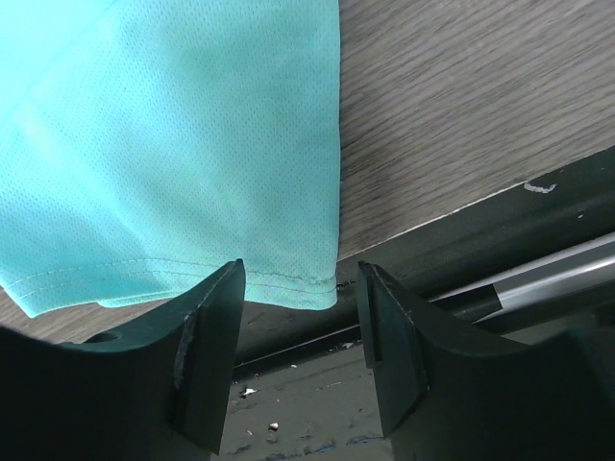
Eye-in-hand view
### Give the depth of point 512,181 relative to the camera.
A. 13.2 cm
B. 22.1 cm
A

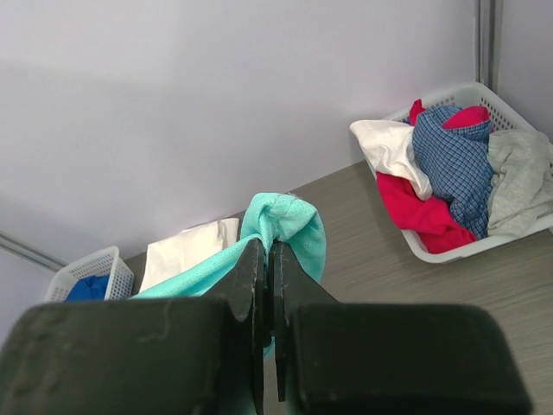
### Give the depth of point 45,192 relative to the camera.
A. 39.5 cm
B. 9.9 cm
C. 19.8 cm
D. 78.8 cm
D

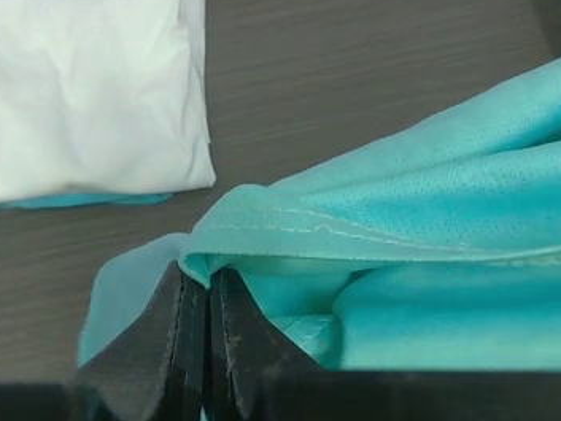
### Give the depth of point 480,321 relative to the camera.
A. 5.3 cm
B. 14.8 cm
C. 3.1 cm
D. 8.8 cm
B

